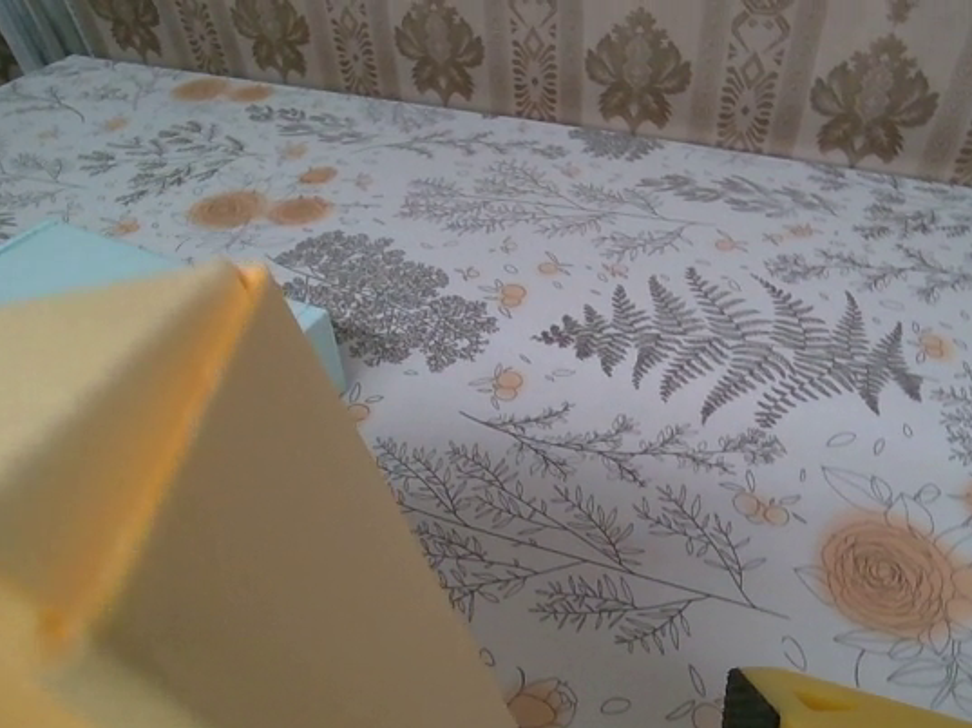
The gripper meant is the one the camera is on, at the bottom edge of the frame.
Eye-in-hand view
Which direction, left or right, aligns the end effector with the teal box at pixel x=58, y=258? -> To center on the teal box, the arm must translate left.
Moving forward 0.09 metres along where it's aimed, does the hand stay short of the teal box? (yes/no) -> yes
